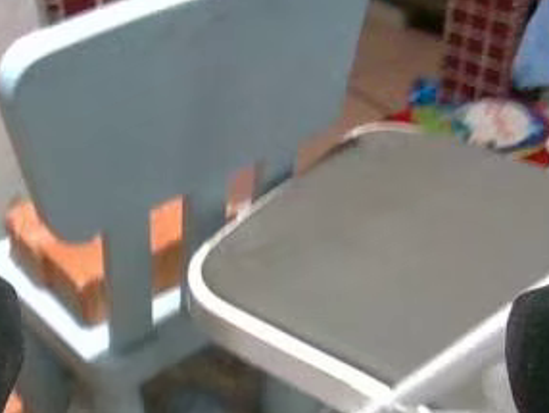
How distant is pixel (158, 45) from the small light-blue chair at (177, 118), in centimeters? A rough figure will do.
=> Estimated: 8 cm.
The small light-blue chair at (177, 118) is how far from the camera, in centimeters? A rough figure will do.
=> Depth: 69 cm.
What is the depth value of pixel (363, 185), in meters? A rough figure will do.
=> About 0.82 m from the camera.
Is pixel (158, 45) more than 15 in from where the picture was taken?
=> yes
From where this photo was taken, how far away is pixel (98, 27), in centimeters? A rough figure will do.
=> Around 58 cm.
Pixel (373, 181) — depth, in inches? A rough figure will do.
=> 33 in, roughly.
